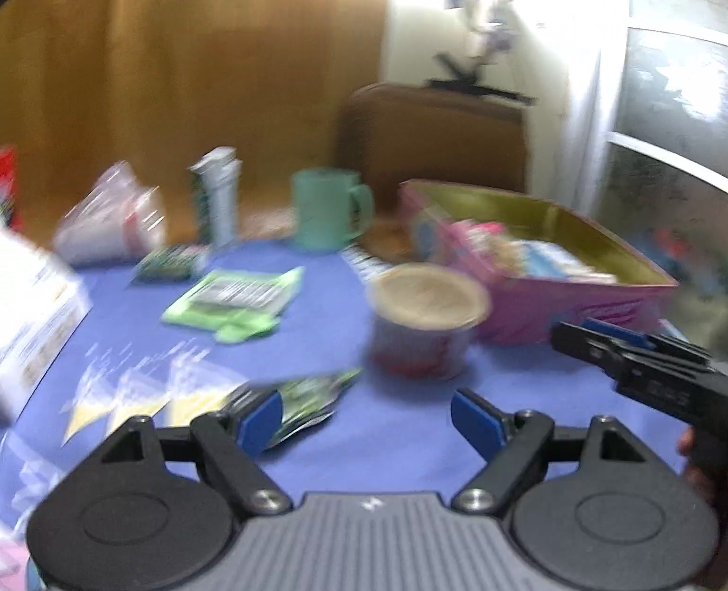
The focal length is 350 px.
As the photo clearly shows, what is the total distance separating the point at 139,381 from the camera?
21.6cm

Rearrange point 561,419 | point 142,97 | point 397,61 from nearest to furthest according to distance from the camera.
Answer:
point 561,419 → point 142,97 → point 397,61

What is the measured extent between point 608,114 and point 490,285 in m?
0.58

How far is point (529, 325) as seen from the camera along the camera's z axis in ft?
0.93

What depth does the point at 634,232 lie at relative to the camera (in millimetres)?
526

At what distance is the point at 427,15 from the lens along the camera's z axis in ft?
1.38

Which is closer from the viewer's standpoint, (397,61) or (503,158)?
(397,61)

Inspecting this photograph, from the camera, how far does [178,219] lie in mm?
456

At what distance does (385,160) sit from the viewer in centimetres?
50.5

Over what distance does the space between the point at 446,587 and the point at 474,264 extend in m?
0.28

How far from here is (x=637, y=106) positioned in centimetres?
44.5

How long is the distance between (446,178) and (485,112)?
13.8 cm

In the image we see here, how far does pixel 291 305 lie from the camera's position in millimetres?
323

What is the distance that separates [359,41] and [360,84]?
0.07 meters

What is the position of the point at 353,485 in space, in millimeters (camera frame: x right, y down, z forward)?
(-6, 103, 172)

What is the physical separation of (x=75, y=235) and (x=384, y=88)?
477 mm

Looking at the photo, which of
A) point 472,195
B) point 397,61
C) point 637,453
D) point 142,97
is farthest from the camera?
point 472,195

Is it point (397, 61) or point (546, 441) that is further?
point (397, 61)

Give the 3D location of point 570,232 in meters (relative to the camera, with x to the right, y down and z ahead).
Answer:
(0.353, -0.113, 0.526)

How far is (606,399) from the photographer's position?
23.7 cm

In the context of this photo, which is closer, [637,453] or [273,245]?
[637,453]

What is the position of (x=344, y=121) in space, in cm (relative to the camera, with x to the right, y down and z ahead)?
(-2.9, -25.7, 47.6)

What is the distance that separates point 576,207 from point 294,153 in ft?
1.92
